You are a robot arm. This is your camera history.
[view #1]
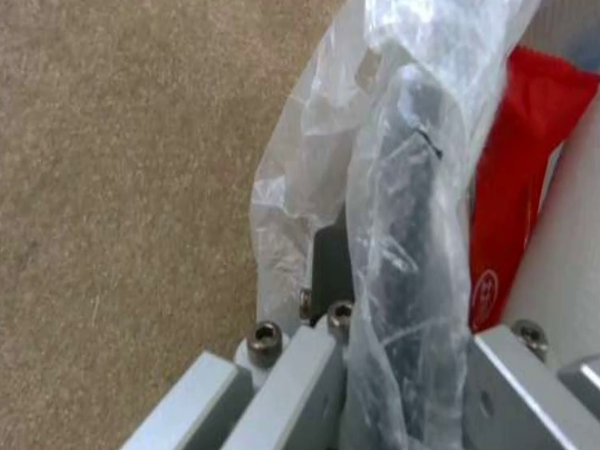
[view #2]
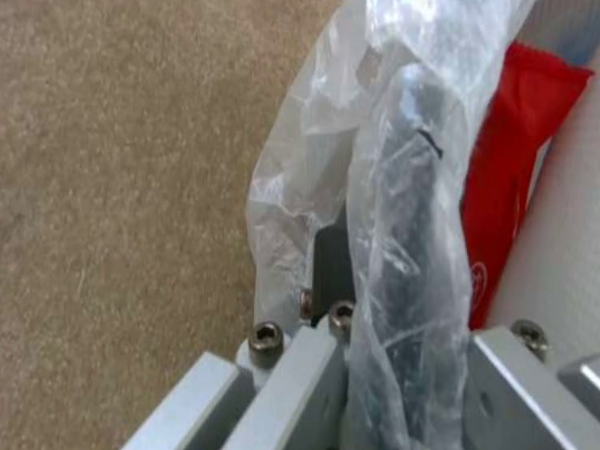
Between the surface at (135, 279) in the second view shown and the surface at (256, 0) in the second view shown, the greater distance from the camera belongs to the surface at (256, 0) in the second view shown.
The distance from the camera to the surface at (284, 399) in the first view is 7.6 cm.
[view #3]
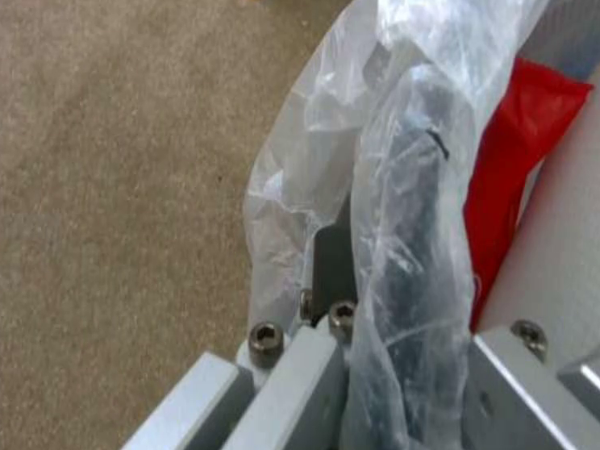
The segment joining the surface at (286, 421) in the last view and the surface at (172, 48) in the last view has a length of 50.3 cm.
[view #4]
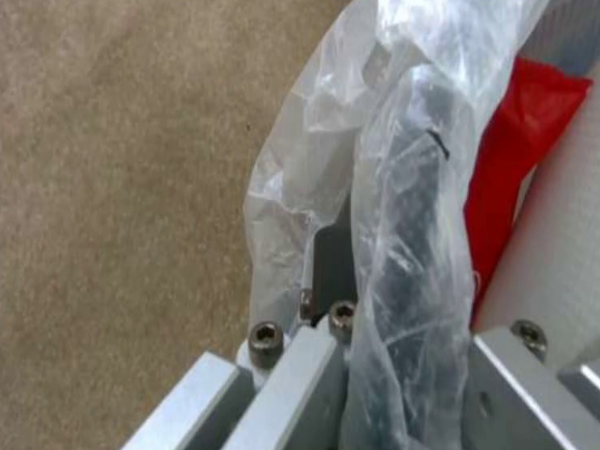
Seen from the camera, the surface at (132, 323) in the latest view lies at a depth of 37.2 cm.
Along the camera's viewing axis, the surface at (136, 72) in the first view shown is 35.5 cm out.
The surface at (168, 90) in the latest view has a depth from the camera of 46.4 cm.
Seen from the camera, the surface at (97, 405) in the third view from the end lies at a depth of 27.5 cm.
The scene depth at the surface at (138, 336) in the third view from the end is 29.4 cm.
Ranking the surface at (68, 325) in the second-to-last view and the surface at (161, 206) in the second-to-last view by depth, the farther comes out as the surface at (161, 206) in the second-to-last view.
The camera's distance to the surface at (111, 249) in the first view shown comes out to 30.7 cm.
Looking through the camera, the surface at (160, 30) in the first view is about 37.5 cm away.
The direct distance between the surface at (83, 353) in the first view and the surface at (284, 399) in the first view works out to 25.4 cm.
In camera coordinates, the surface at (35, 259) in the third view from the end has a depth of 28.8 cm.
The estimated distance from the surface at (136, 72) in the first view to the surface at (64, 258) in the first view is 13.4 cm.
